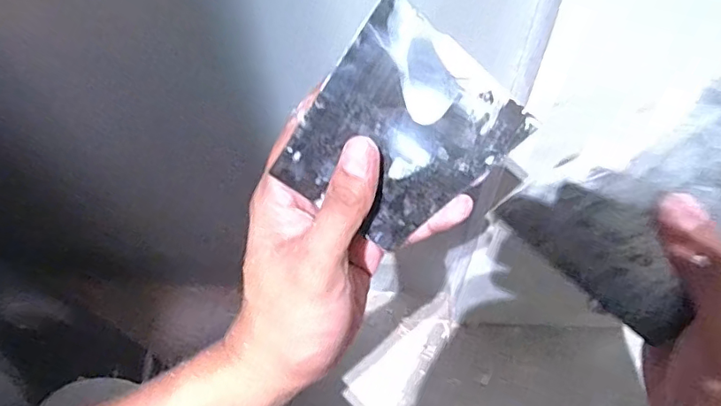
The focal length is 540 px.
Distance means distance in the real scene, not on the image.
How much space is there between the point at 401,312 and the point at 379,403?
5.86 inches

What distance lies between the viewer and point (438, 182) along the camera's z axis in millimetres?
270

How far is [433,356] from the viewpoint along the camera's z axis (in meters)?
0.86

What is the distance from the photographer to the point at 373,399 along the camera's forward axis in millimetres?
830

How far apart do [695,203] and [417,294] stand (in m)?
0.69

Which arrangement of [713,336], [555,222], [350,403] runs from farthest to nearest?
[350,403] > [555,222] > [713,336]

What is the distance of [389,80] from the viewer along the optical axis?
0.24 metres

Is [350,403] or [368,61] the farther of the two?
[350,403]

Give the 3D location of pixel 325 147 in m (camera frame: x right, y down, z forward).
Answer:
(-0.016, -0.026, 0.253)

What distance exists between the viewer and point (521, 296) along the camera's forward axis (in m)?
0.88

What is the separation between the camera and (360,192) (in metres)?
0.25

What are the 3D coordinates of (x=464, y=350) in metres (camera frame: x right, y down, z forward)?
(0.167, 0.236, 0.867)

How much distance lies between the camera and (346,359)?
861 millimetres

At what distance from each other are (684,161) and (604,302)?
0.250 feet

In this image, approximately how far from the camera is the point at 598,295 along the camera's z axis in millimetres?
265

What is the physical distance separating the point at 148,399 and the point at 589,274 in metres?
0.23

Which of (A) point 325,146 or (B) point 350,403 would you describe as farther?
(B) point 350,403

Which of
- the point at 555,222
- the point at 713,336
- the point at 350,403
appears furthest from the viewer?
the point at 350,403

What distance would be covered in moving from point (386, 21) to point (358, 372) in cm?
70.8

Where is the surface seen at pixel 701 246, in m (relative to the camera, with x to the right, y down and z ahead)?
(0.142, 0.018, 0.225)

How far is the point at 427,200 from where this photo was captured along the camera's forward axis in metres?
0.27

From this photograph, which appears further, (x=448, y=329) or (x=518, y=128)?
(x=448, y=329)

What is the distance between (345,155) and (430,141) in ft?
0.14
